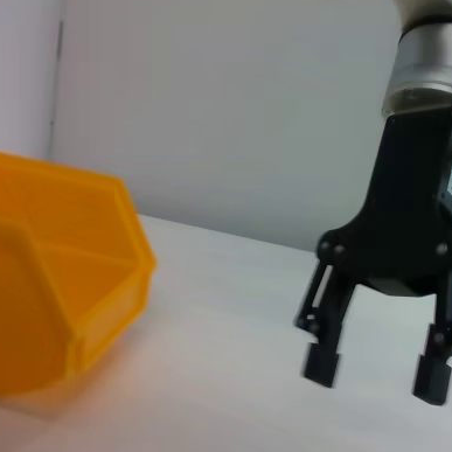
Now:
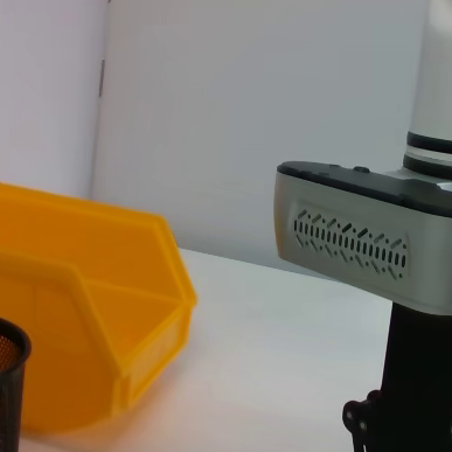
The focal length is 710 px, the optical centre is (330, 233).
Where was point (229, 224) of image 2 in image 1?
[193, 192]
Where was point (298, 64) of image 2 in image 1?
[263, 29]
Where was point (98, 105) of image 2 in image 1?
[57, 68]
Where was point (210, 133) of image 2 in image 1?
[173, 99]
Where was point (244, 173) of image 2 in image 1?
[208, 140]
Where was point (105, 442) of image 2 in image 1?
[60, 404]
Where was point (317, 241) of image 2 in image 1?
moved
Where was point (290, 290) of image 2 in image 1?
[254, 258]
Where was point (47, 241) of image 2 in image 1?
[0, 202]
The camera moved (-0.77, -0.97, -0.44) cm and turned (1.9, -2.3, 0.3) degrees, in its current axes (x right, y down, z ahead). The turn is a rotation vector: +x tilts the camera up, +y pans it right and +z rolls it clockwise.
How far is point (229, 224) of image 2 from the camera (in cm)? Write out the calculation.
Same point in image 1: (193, 192)
Lens distortion: small
With the camera's turn undone = (193, 192) rotated by (-1.9, 2.3, -0.3) degrees = (222, 216)
Parallax in y = 216 - 224 = -8 px, too small to triangulate
Estimated depth ≈ 91.1 cm
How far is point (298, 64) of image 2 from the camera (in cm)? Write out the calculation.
Same point in image 1: (263, 29)
Lens distortion: small
With the camera's turn undone = (263, 29) rotated by (-1.9, 2.3, -0.3) degrees = (291, 55)
Parallax in y = 55 - 64 = -9 px, too small to triangulate
Estimated depth ≈ 84.9 cm
